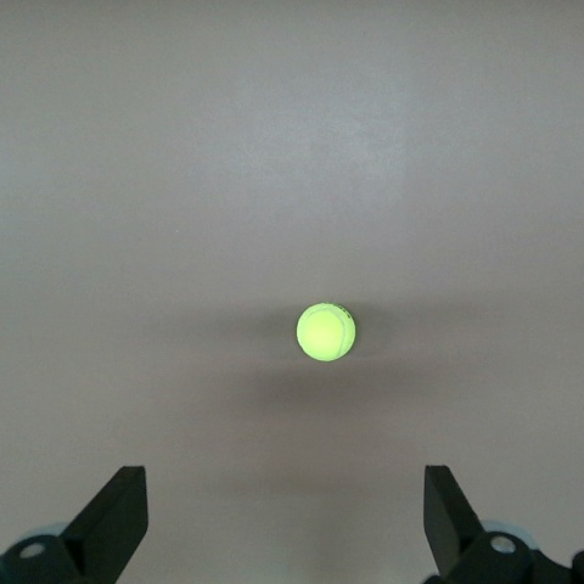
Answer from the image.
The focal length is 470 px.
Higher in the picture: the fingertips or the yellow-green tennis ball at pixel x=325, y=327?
the yellow-green tennis ball at pixel x=325, y=327

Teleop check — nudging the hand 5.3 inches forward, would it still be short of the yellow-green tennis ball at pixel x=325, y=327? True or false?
true

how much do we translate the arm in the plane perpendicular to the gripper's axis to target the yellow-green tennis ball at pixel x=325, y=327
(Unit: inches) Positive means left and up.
[-0.7, 0.1]

